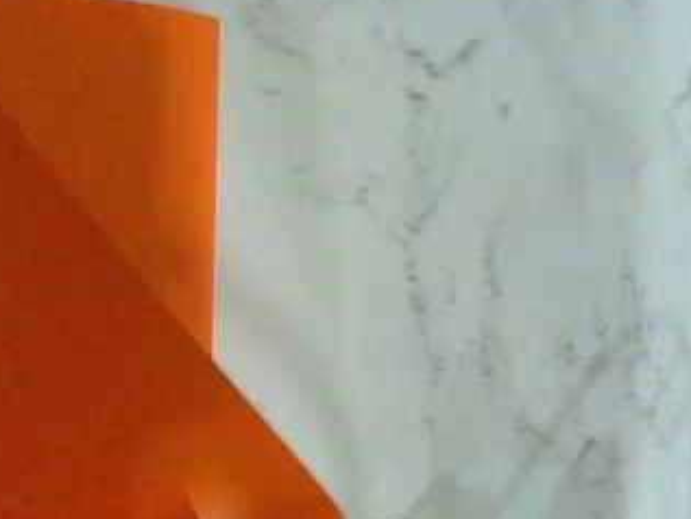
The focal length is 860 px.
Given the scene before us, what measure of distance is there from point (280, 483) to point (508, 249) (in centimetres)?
12.8

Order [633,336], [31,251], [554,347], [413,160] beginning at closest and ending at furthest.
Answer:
[31,251], [413,160], [554,347], [633,336]

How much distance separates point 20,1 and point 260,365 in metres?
0.069

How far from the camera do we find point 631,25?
26.3cm

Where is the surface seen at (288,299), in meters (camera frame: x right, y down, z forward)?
(-0.009, 0.007, 0.139)

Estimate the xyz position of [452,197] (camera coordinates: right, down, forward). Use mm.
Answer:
(22, -13, 182)

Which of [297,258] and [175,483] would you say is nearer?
[175,483]

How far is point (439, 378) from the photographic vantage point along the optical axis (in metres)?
0.187

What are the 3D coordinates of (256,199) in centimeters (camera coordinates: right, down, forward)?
(-1.4, -0.9, 13.0)

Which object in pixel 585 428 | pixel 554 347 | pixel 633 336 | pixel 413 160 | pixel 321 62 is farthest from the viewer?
pixel 633 336

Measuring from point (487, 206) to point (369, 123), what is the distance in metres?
0.053

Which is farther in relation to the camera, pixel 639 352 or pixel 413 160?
pixel 639 352

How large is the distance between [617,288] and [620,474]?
74 millimetres

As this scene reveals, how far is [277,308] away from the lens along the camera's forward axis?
137 millimetres

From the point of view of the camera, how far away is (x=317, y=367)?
148mm

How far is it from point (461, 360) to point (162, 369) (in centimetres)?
12.7

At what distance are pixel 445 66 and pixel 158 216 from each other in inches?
3.76

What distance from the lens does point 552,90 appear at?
22.0cm

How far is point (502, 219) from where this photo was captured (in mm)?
204

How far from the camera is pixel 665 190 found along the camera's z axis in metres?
0.316

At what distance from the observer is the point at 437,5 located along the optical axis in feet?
0.553

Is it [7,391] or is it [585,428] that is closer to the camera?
[7,391]

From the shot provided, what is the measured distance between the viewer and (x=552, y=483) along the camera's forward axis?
254 millimetres
